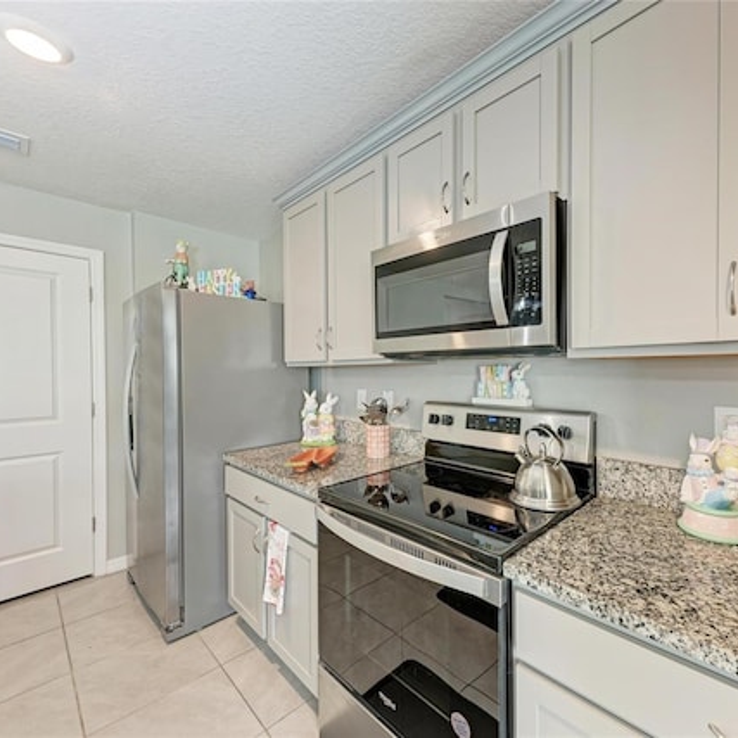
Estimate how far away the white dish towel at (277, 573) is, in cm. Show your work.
Edges: (283, 526), (276, 613)
Actual span ≈ 34.6 cm
Span in the image = sqrt((283 - 276)^2 + (613 - 526)^2) = 87 px
Focal length ≈ 410 px
Depth = focal length * actual span / span in the image = 410 * 34.6 / 87 = 163.1 cm
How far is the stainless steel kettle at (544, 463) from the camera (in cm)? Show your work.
Edges: (543, 423), (543, 511)
Actual span ≈ 26.1 cm
Span in the image = 511 - 423 = 88 px
Depth = focal length * actual span / span in the image = 410 * 26.1 / 88 = 121.6 cm
